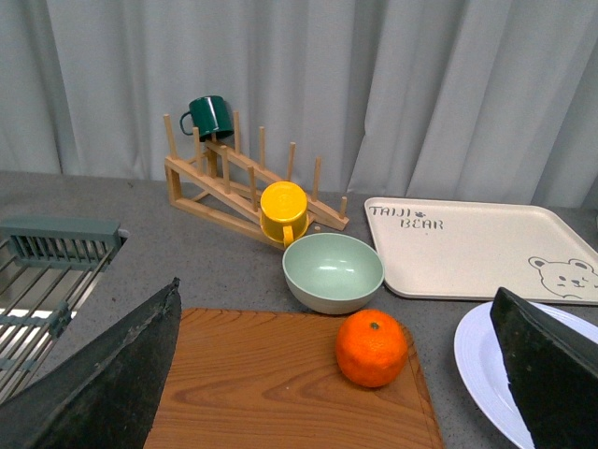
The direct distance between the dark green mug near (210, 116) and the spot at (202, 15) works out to 166 millimeters.
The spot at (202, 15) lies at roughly 631 millimeters from the camera.
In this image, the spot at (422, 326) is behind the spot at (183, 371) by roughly 90 millimeters.
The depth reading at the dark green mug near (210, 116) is 674 millimeters.
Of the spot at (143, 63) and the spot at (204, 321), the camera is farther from the spot at (143, 63).
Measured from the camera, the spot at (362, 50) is 652 millimeters away.
